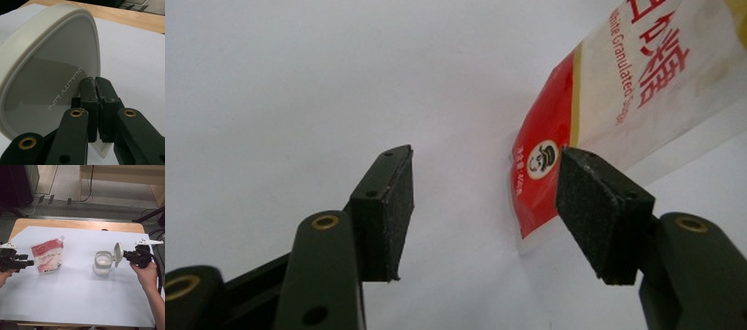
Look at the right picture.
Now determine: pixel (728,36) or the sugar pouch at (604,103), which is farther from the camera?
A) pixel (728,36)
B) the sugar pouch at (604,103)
B
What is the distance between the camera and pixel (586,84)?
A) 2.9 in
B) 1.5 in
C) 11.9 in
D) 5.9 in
D
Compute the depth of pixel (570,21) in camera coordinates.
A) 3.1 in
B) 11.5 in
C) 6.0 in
B
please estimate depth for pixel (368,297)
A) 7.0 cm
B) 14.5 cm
B
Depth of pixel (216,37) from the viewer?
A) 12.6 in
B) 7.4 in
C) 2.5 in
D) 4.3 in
B
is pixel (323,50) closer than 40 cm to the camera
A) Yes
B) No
A
